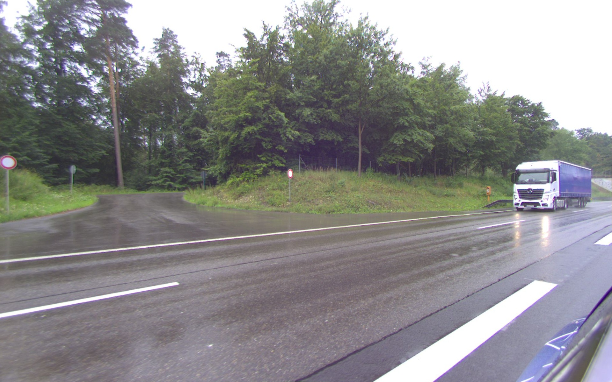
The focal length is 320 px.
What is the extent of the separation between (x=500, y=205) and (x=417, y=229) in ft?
77.0

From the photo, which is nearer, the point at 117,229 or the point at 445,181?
the point at 117,229

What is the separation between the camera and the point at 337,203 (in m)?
20.4

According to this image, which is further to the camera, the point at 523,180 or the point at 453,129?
the point at 453,129

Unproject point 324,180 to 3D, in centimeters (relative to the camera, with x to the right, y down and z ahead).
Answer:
(174, -55, 2425)

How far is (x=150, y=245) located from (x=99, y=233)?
3177 millimetres

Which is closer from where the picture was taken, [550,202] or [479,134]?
[550,202]

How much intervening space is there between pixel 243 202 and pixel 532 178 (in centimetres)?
2239

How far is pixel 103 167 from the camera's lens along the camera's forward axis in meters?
54.7

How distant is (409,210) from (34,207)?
22030 millimetres

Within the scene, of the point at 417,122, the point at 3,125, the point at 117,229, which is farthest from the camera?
the point at 3,125

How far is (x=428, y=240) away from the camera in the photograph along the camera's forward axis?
950cm

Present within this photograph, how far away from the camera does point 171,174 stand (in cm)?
4732

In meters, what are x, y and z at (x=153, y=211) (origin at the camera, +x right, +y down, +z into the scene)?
(-7.97, 1.27, 17.02)

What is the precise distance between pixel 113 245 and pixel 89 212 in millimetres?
9736

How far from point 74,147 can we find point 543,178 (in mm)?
52767

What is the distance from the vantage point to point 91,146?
44969 millimetres

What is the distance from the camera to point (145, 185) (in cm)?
4919

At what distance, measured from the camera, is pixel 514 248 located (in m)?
8.00

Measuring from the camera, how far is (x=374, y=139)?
121 ft

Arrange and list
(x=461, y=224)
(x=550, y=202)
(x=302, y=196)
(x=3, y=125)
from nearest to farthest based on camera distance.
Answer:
(x=461, y=224), (x=302, y=196), (x=550, y=202), (x=3, y=125)

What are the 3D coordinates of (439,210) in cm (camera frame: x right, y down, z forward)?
(1009, 165, 2318)

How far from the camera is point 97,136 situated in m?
44.5
